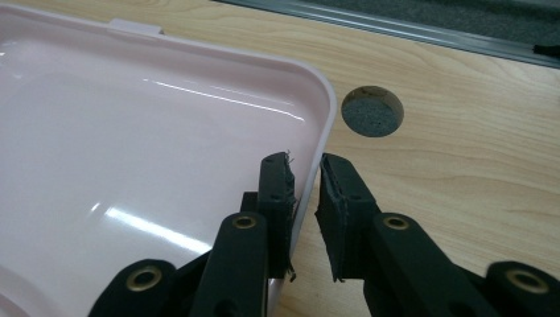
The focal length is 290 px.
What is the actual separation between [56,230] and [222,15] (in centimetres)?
24.6

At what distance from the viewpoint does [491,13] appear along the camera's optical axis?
102.5 centimetres

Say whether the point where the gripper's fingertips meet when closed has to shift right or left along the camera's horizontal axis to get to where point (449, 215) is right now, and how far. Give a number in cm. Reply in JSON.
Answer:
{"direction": "right", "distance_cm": 10.8}

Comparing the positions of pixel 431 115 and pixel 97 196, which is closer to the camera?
pixel 97 196

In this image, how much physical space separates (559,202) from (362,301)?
0.150 meters

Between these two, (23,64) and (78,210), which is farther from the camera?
(23,64)

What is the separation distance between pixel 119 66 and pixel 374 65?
200 mm

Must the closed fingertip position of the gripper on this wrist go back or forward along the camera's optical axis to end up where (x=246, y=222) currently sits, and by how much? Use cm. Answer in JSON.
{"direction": "back", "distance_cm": 4.2}

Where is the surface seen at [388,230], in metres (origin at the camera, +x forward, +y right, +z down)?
(0.067, 0.026, 0.017)

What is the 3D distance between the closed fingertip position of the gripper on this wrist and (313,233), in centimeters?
9.8

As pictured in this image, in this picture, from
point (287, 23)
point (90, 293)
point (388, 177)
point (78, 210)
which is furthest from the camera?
point (287, 23)

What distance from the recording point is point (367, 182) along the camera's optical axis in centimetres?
21.0

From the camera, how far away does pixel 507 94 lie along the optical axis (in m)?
0.230

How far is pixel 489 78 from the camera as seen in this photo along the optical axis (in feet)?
0.779

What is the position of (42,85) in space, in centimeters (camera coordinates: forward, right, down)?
(18.0, -14.9, -4.6)

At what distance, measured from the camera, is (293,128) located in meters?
0.158

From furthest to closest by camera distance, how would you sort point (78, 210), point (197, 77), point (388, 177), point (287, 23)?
point (287, 23) > point (388, 177) > point (197, 77) > point (78, 210)

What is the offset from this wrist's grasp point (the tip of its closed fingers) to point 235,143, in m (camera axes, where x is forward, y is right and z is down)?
(0.046, -0.033, -0.015)

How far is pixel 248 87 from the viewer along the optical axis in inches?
6.46

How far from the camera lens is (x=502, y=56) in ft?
3.110

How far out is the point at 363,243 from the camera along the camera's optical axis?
7.5cm

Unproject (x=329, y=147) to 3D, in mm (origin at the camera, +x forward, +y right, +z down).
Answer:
(224, 39, -8)

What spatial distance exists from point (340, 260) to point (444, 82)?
0.727 ft

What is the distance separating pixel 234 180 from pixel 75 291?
81mm

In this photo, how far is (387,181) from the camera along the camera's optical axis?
20.9 centimetres

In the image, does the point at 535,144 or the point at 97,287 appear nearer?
the point at 97,287

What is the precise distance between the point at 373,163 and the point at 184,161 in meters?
0.136
